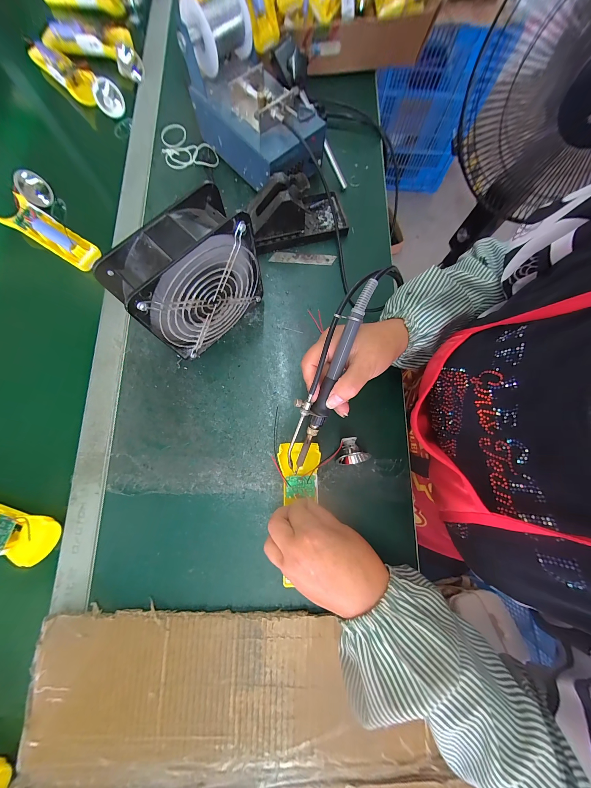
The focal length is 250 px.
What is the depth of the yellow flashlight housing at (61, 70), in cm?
46.0
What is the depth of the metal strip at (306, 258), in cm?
40.2
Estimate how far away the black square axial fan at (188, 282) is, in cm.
30.4
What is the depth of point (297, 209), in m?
0.346
